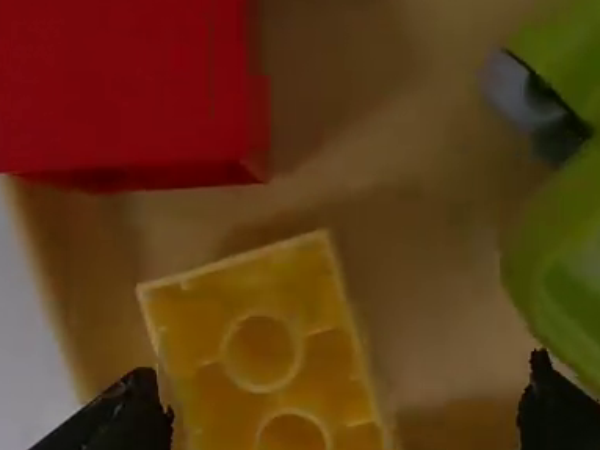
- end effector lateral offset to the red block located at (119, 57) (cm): 2.7 left
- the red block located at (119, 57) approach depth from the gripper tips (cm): 0.5
